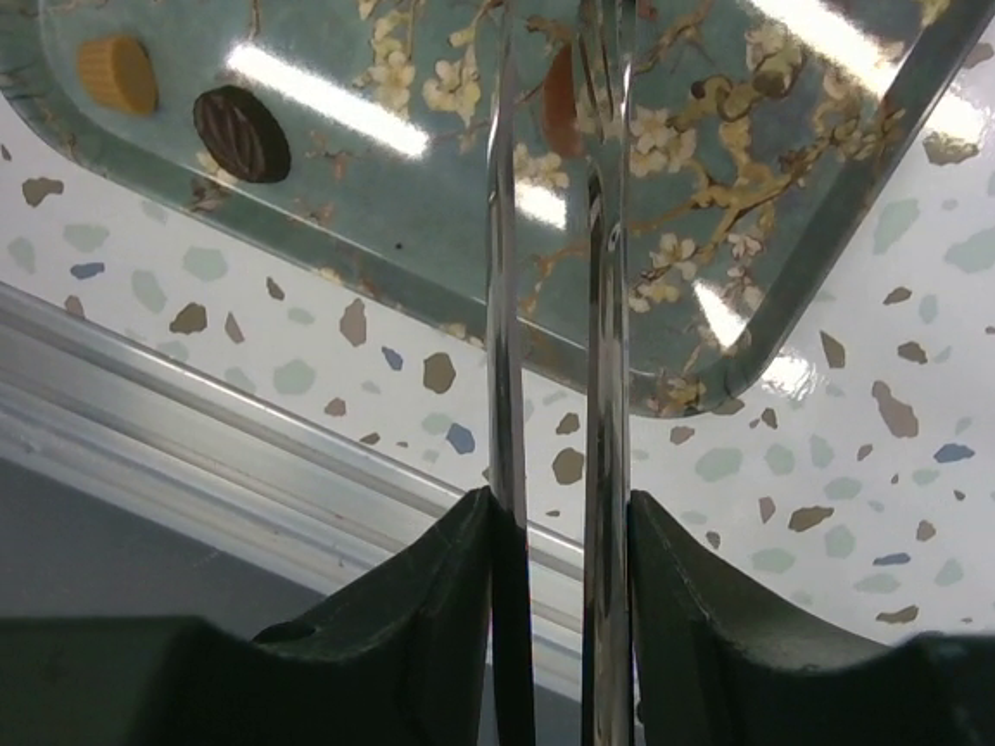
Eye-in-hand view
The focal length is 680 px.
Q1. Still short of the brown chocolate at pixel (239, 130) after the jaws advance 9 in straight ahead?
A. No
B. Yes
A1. A

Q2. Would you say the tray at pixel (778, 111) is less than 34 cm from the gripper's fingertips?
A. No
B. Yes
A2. B

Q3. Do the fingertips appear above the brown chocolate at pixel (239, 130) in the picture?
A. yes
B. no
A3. B

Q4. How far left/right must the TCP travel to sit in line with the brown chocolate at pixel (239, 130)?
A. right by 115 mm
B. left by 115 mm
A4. B

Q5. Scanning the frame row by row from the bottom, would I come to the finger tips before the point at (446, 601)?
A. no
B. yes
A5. A

